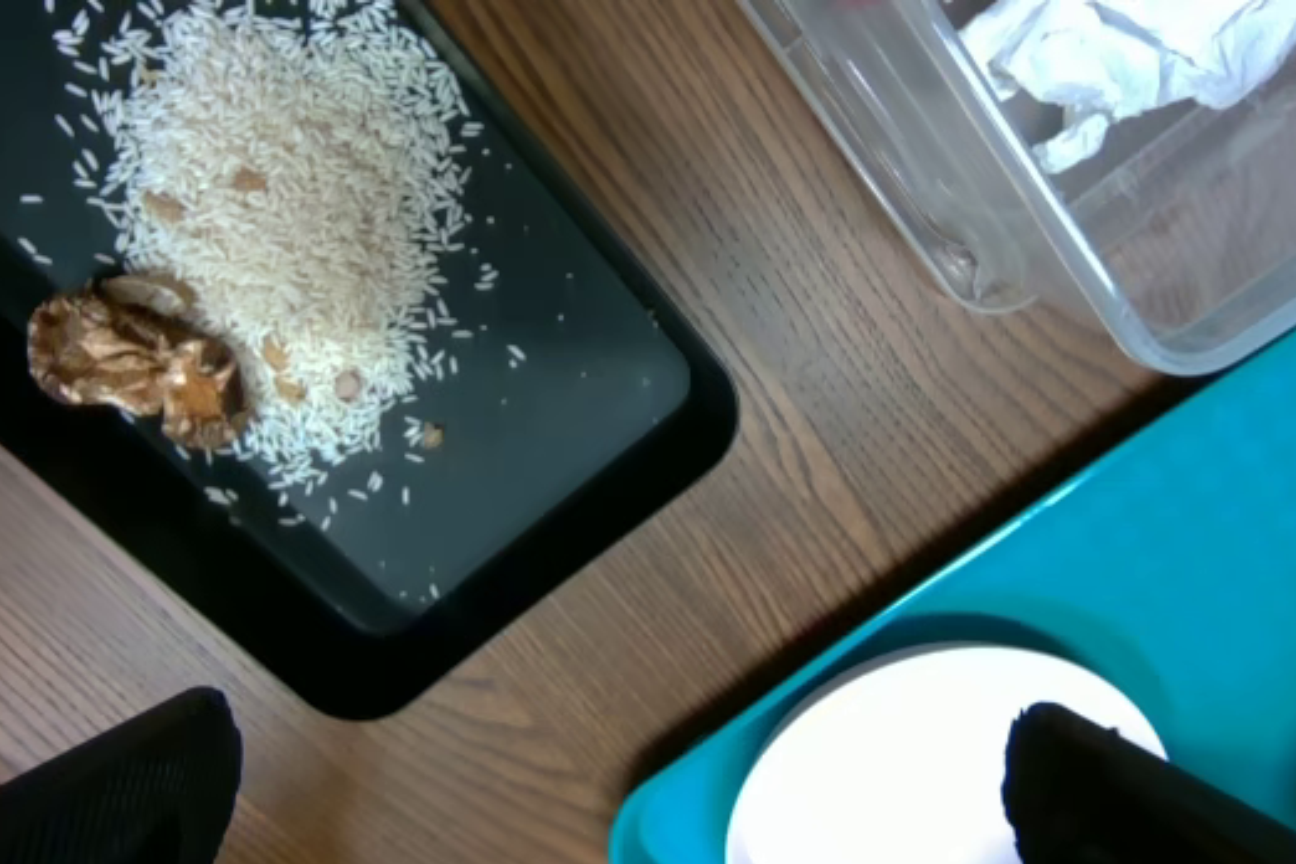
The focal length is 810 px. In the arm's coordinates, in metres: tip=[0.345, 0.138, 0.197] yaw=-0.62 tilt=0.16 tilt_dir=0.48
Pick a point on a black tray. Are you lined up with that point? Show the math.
Black tray: pixel (587, 433)
Where the gripper would land: (585, 368)
Offset right in the image ≈ 0.000 m
Offset up in the image ≈ -0.024 m
Image right, in the arm's axes = (cos(yaw), sin(yaw)) = (cos(-0.62), sin(-0.62)) = (0.814, -0.581)
Image up, in the arm's axes = (-sin(yaw), cos(yaw)) = (0.581, 0.814)
Move = offset right × image right + offset up × image up = 0.000 × (0.814, -0.581) + (-0.024) × (0.581, 0.814) = (-0.014, -0.020) m
Goal = tip + move = (0.345, 0.138) + (-0.014, -0.020) = (0.331, 0.118) m
Distance to move = √((-0.014)² + (-0.020)²) = 0.024 m
Lined up (within 0.02 m)? 0.024 ≥ 0.02, so no
